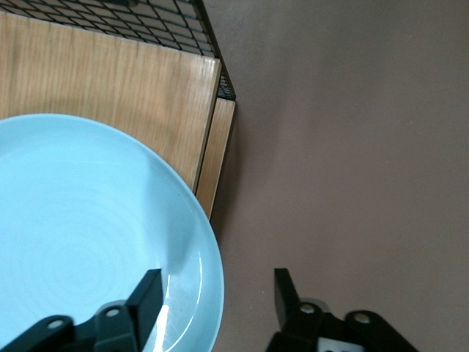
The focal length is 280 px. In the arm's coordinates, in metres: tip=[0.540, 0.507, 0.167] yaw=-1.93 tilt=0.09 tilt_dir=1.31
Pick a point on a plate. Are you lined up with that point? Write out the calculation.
Plate: at (73, 220)
Spot straight below the gripper: (217, 280)
Error right in the image ≈ -0.084 m
Error up in the image ≈ 0.036 m
Image right, in the arm's axes = (cos(yaw), sin(yaw)) = (cos(-1.93), sin(-1.93)) = (-0.352, -0.936)
Image up, in the arm's axes = (-sin(yaw), cos(yaw)) = (0.936, -0.352)
Move = error right × image right + error up × image up = -0.084 × (-0.352, -0.936) + 0.036 × (0.936, -0.352) = (0.063, 0.066) m
Target = tip + move = (0.540, 0.507) + (0.063, 0.066) = (0.603, 0.573) m
Distance to move = √(0.063² + 0.066²) = 0.091 m
Lined up (within 0.02 m)? 0.091 ≥ 0.02, so no
